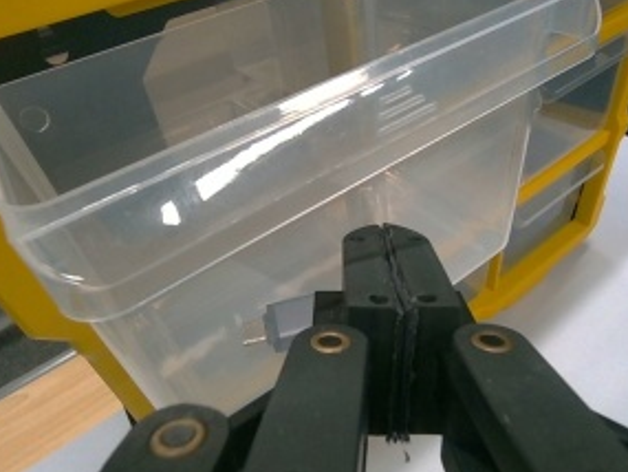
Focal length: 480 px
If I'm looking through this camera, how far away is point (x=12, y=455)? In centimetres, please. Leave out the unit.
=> 37.8
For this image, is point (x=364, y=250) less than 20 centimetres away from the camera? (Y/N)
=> Y
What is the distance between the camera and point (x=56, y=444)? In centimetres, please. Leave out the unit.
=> 37.8
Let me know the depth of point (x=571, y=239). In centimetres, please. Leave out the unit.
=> 40.8
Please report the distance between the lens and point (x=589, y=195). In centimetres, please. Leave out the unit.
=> 40.1
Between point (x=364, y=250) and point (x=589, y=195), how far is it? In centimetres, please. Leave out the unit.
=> 37.2
